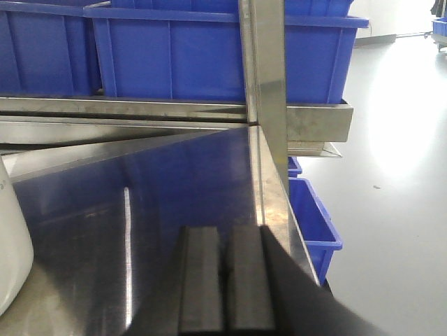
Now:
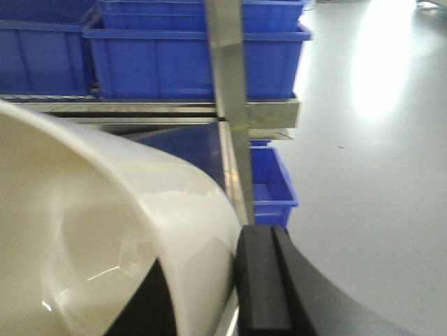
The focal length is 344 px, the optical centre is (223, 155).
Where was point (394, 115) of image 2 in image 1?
[433, 154]
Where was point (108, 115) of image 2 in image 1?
[110, 117]
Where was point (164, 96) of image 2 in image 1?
[181, 98]
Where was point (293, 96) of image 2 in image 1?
[343, 102]
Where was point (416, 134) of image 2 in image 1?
out of view
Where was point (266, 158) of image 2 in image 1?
[296, 191]
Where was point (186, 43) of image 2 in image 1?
[211, 29]
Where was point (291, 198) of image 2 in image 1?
[333, 238]
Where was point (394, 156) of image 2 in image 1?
[439, 198]
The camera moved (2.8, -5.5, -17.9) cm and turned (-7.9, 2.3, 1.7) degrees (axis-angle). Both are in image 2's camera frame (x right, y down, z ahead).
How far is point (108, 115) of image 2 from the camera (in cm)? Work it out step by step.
Same point in image 1: (110, 117)
Lens distortion: small
Corrected for the turn = (110, 117) rotated by (7.9, -2.3, -1.7) degrees = (90, 71)
Shift in y = 71 − 115 = -44 px
Pixels from centre = 71 − 155 = -84 px
Depth = (focal length × move down − pixels from centre × move ahead) ÷ shift = (344 × (-5.5) − (-84) × (-17.9)) ÷ (-44) = (-1892 − 1503.6) ÷ (-44) = -3395.6 ÷ (-44) = 77.2 cm
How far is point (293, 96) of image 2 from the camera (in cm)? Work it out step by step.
Same point in image 1: (343, 102)
Lens distortion: small
Corrected for the turn = (343, 102) rotated by (7.9, -2.3, -1.7) degrees = (329, 50)
Shift in y = 50 − 96 = -46 px
Pixels from centre = 50 − 155 = -105 px
Depth = (focal length × move down − pixels from centre × move ahead) ÷ shift = (344 × (-5.5) − (-105) × (-17.9)) ÷ (-46) = (-1892 − 1879.5) ÷ (-46) = -3771.5 ÷ (-46) = 82.0 cm
